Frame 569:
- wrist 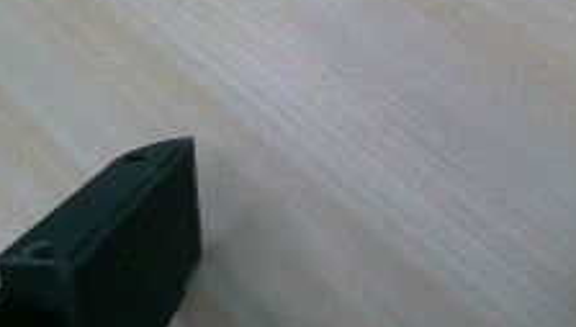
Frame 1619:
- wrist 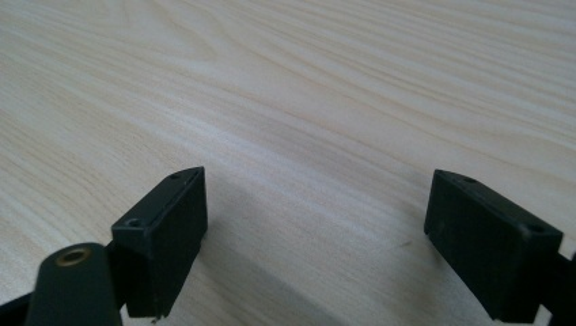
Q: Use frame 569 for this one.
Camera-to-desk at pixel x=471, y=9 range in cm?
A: Depth: 12.2 centimeters.
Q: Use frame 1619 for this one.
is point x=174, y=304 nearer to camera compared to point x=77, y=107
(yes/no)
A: yes
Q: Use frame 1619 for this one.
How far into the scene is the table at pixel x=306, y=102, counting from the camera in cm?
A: Estimated at 13.2 centimeters.
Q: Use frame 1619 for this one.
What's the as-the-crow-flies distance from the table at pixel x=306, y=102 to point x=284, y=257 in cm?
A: It comes to 6.8 centimeters.
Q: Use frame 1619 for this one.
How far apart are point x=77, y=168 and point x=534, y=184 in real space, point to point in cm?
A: Just about 17.5 centimeters.
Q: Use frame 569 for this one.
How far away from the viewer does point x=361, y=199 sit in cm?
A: 10.7 centimeters or so.
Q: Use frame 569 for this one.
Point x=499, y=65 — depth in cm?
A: 11.5 centimeters from the camera.
